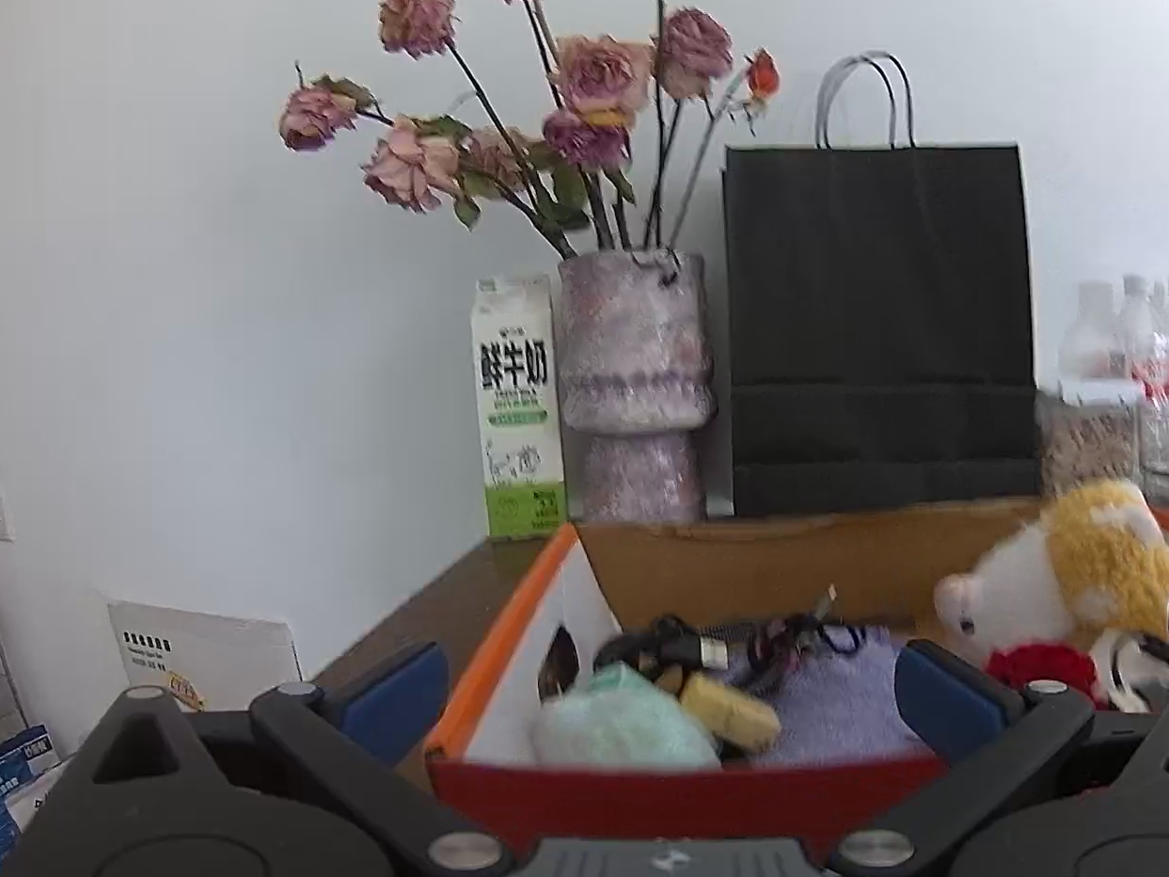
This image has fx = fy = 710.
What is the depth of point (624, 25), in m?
0.606
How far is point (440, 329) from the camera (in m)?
0.694
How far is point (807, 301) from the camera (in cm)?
54.7
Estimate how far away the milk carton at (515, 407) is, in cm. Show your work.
True span: about 7.1 cm
Endpoints: (477, 410), (557, 405)
Span in pixels = sqrt((557 - 477)^2 + (410 - 405)^2) = 80 px
Distance = focal length * true span / span in pixels = 710 * 7.1 / 80 = 63.0 cm
